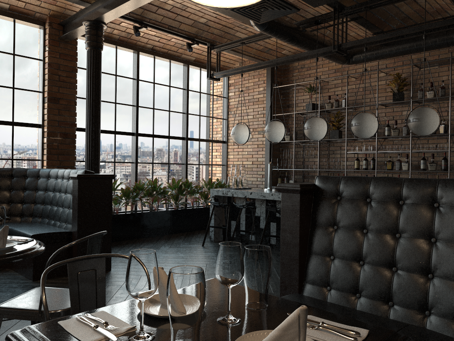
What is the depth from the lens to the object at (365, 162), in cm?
707.5
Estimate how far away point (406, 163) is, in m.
6.47
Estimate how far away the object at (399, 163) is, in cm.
663.9
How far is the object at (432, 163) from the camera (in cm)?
625.7
